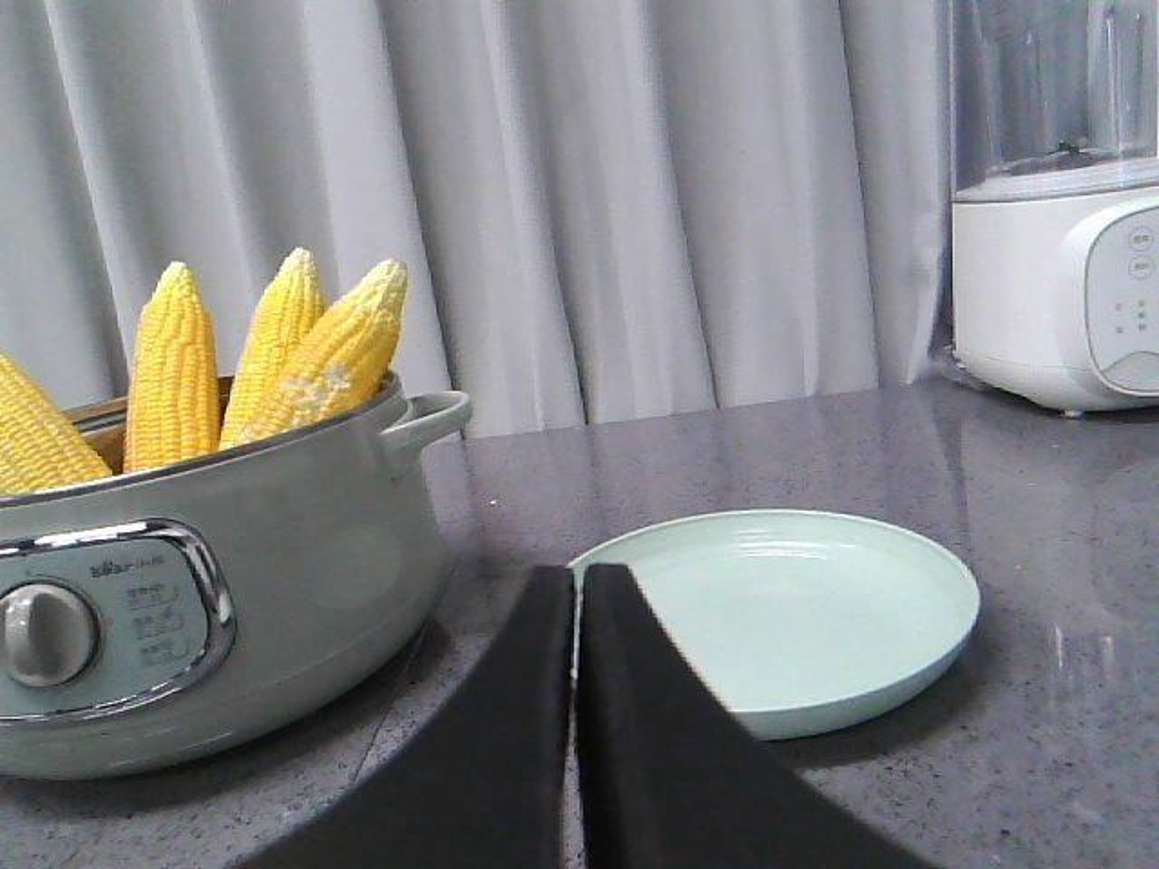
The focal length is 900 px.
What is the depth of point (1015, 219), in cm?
66.8
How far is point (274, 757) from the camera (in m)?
0.394
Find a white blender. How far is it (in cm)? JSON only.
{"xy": [1056, 167], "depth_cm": 70.3}
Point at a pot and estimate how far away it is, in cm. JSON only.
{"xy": [194, 601], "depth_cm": 35.3}
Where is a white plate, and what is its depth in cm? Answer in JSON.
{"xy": [815, 620], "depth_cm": 42.3}
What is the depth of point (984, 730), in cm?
34.2
